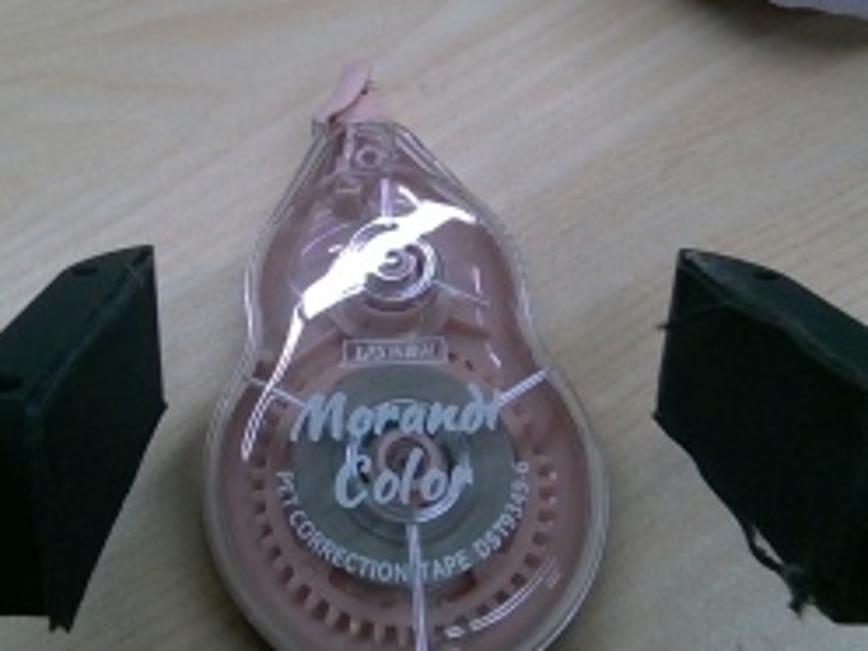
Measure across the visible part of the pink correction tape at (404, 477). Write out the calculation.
Physical span ~ 4.3 cm
Edge pixels: (239, 371), (554, 371)
Span in pixels = 554 - 239 = 315 px
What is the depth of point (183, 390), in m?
0.116
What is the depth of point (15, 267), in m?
0.126
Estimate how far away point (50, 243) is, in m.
0.128
